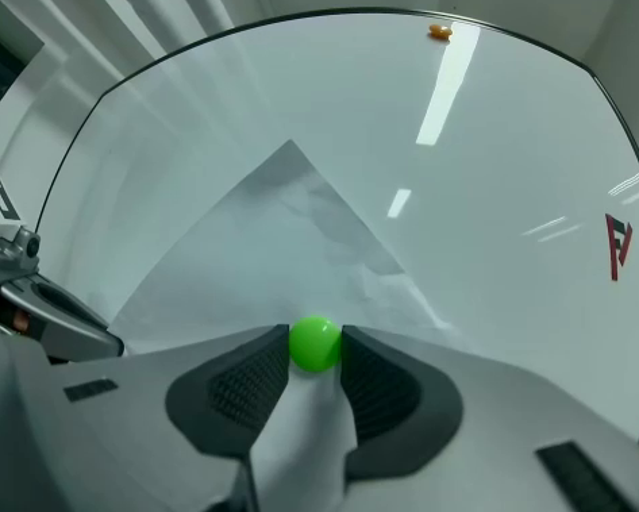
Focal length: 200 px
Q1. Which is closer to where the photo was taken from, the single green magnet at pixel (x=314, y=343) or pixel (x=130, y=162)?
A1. The single green magnet at pixel (x=314, y=343)

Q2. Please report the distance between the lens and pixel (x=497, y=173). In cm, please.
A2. 10.8 cm

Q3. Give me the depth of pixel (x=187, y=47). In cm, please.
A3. 23.0 cm

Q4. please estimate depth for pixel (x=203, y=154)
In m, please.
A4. 0.155 m

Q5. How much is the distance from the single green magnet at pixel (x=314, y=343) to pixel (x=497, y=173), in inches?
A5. 6.4 in

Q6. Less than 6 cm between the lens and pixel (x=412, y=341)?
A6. No

